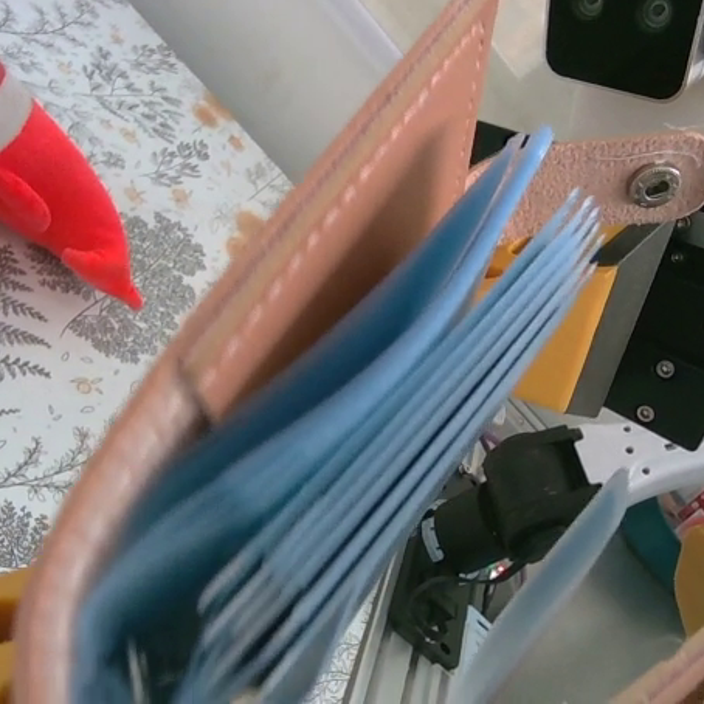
Question: To tow the leather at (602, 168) over to the red plush toy, which way should the robot drag it, right or left?
Answer: left

Question: If the arm was aimed at the red plush toy but stopped at the leather, on which side of its target did it miss, left or right?
Answer: right

Question: Should the photographer's focus distance for the leather be set nearer or farther compared with that for the red plush toy?
Answer: nearer

Question: Would the leather need a longer hook than the red plush toy to pull it in to the camera?
Answer: no

